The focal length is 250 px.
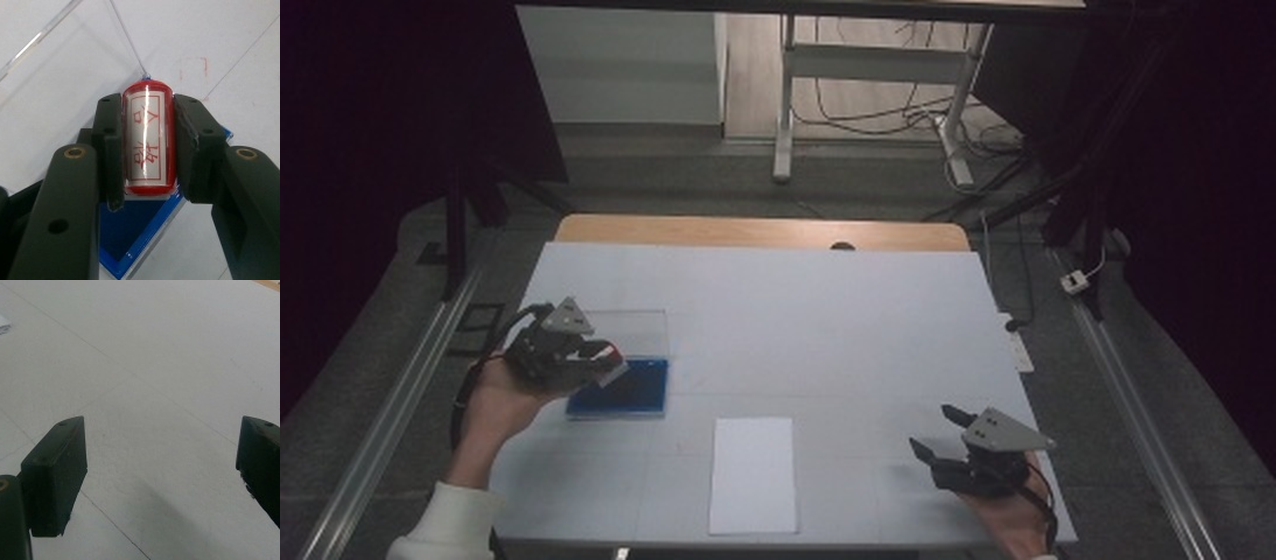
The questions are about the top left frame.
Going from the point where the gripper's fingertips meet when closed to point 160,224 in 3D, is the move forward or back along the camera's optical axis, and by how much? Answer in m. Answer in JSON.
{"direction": "forward", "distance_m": 0.071}

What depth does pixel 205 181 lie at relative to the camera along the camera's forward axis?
89 millimetres

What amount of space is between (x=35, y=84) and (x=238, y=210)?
217 millimetres

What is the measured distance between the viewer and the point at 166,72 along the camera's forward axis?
0.23 m

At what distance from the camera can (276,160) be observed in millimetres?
202

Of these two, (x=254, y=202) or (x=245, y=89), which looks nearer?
(x=254, y=202)

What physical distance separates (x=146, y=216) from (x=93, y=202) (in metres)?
0.13

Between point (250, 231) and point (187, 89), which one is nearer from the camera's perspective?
point (250, 231)

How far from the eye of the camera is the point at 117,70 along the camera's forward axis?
0.23 m

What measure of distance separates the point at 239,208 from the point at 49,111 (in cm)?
19.6

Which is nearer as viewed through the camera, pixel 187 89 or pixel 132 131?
pixel 132 131

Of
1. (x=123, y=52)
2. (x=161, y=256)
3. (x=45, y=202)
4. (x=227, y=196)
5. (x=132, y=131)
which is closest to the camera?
(x=45, y=202)

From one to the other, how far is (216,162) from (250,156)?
1.1cm

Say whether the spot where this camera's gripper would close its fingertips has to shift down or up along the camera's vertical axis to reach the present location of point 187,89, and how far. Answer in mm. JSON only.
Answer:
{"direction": "up", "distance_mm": 40}

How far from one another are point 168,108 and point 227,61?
0.15 meters

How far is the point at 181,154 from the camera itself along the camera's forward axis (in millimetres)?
98

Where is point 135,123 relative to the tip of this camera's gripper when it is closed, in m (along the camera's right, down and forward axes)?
(-0.002, -0.002, -0.004)

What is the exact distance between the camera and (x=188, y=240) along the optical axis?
0.620ft

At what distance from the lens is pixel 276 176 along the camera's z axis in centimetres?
7.1

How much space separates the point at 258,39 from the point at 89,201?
0.24m

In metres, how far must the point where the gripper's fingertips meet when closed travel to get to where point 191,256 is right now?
0.12

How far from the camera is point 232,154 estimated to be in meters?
0.08

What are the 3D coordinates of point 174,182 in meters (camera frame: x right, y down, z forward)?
(0.014, 0.017, 0.103)

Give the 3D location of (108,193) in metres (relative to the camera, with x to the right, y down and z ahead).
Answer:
(-0.011, 0.018, 0.088)

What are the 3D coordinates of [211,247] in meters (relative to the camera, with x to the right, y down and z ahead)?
(0.052, 0.079, 0.187)

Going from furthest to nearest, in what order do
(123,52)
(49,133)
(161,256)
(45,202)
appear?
(123,52) → (49,133) → (161,256) → (45,202)

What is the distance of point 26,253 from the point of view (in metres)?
0.05
